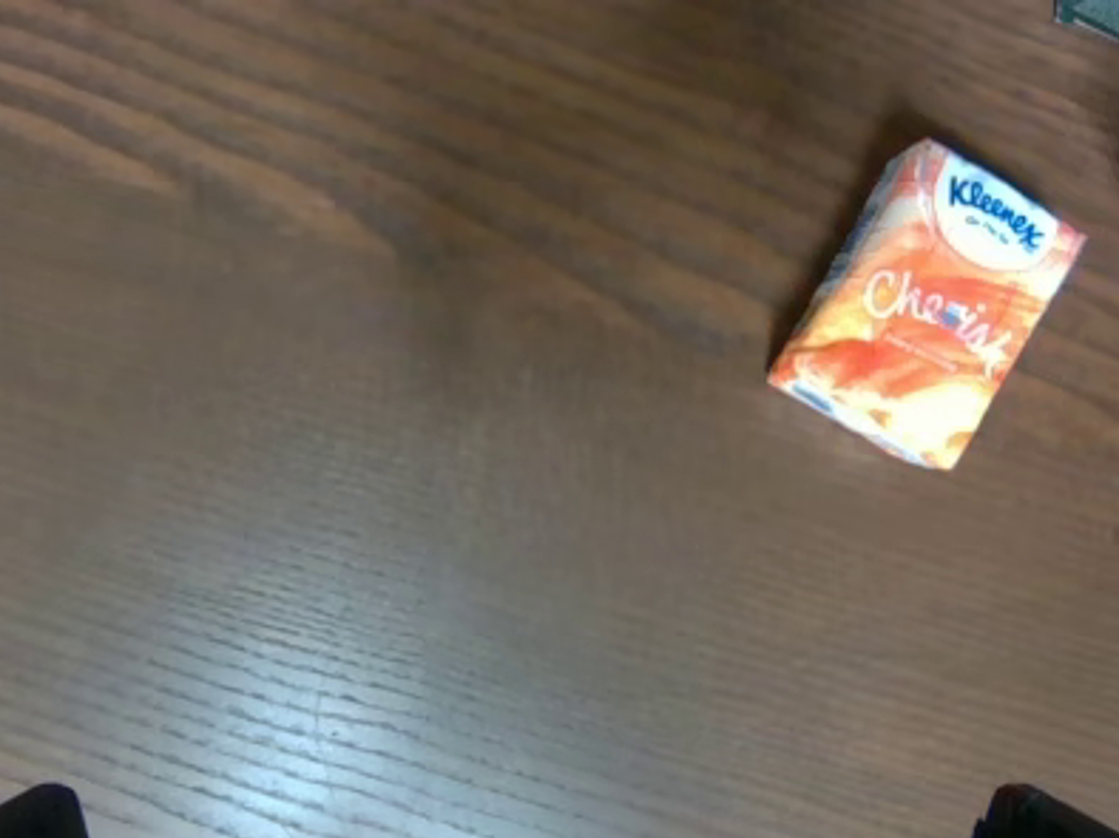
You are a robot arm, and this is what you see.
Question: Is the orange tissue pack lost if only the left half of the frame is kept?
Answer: Yes

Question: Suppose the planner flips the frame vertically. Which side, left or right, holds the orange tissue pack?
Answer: Right

